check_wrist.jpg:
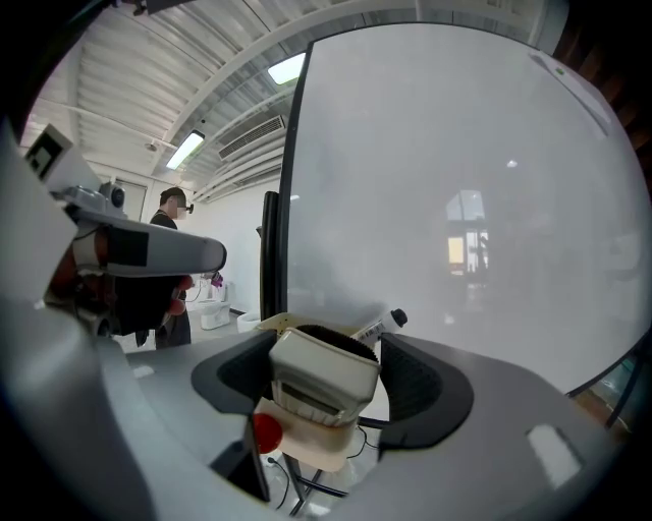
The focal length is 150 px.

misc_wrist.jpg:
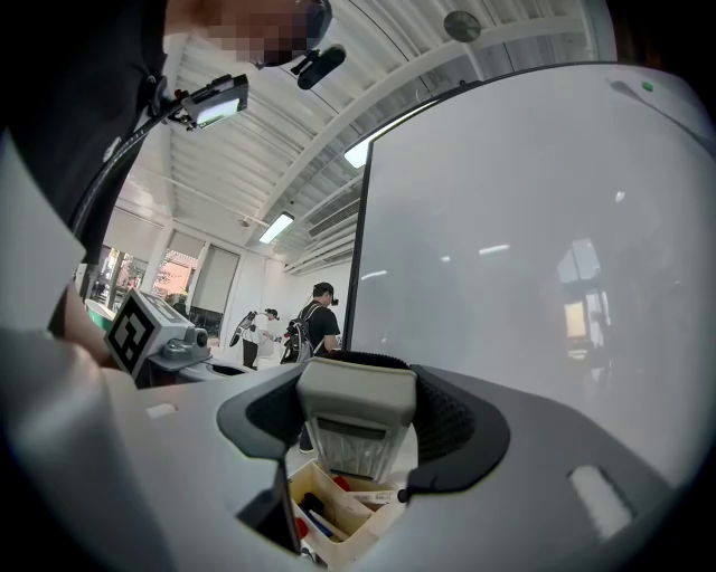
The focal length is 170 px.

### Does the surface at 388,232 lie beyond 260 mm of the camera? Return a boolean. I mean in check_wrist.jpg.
false

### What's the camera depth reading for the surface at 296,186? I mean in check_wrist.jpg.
195 mm

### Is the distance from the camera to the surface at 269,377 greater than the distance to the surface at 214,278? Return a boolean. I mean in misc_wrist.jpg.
false

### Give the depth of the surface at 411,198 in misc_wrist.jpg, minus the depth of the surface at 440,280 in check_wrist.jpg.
120 mm

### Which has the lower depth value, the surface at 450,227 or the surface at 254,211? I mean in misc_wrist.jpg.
the surface at 450,227

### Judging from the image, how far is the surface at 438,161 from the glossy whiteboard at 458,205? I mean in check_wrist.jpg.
55 mm

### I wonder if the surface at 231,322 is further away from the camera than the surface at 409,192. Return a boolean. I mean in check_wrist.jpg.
true

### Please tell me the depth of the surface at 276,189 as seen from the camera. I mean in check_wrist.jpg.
2303 mm

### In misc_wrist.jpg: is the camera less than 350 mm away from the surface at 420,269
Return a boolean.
true

